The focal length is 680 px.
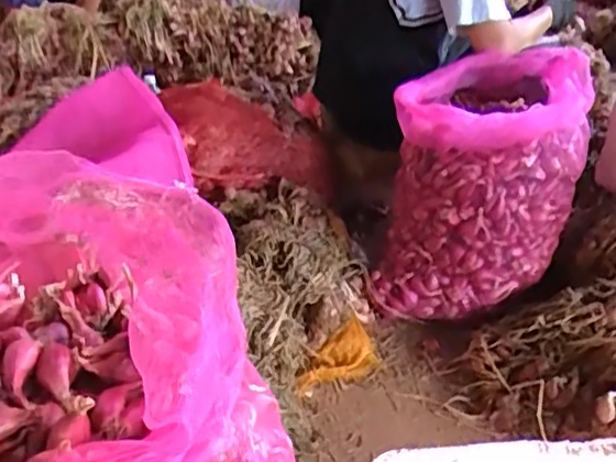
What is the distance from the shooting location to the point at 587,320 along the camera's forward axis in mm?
1127

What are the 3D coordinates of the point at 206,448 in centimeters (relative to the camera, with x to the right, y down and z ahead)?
(-6.0, 12.7, 40.1)

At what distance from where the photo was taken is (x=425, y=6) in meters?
1.506

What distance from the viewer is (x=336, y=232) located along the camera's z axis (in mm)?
1397

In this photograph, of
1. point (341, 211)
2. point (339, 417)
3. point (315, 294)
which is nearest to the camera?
point (339, 417)

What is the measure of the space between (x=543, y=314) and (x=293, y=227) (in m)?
0.495

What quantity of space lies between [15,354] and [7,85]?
1.724 m

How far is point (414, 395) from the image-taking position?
1127mm

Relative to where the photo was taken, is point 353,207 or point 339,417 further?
point 353,207

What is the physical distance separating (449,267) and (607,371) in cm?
31.8

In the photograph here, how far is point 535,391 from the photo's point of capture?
42.01 inches

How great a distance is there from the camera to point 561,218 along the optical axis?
121.6 centimetres

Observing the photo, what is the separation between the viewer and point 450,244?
4.027 ft

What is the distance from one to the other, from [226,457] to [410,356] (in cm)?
80.8

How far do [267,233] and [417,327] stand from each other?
330 millimetres

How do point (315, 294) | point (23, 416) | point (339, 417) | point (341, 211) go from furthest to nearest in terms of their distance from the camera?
1. point (341, 211)
2. point (315, 294)
3. point (339, 417)
4. point (23, 416)

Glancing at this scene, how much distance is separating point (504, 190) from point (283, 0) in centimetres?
186.3

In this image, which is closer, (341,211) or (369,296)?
(369,296)

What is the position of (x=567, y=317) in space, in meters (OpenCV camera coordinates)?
(0.433, 0.144, 1.136)

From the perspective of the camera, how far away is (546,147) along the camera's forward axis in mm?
1181

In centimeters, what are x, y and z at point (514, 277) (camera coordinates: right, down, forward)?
(36.7, 8.3, 121.3)

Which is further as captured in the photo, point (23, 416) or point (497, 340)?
point (497, 340)

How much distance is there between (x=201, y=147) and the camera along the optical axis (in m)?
1.442
